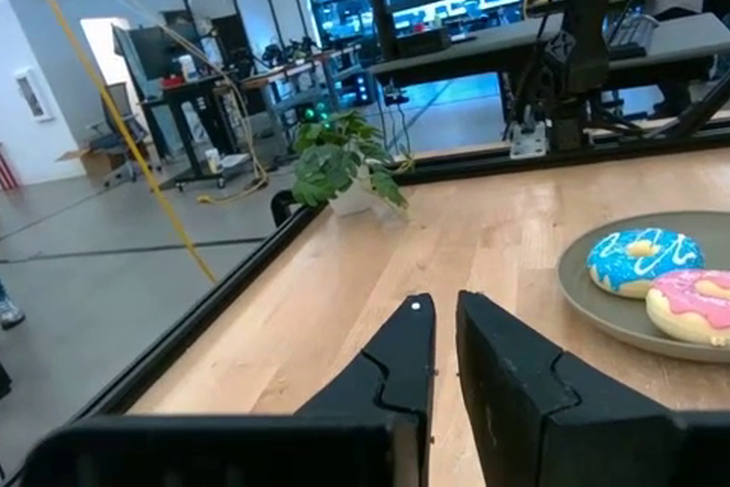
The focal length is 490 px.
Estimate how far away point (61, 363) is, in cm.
203.4
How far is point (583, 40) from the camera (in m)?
0.613
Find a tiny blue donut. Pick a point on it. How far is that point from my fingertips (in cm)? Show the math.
Where the fingertips would meet: at (439, 304), depth ≈ 11.0 cm
Tiny blue donut: at (638, 254), depth ≈ 38.5 cm
Forward = object depth - fingertip depth = 38.5 - 11.0 = 27.5 cm
Right of the fingertips ≈ 18.2 cm
Down from the fingertips ≈ 0.9 cm
Distance = √(forward² + right² + down²) = √(27.5² + 18.2² + 0.9²) = 33.0 cm
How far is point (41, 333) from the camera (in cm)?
232.2
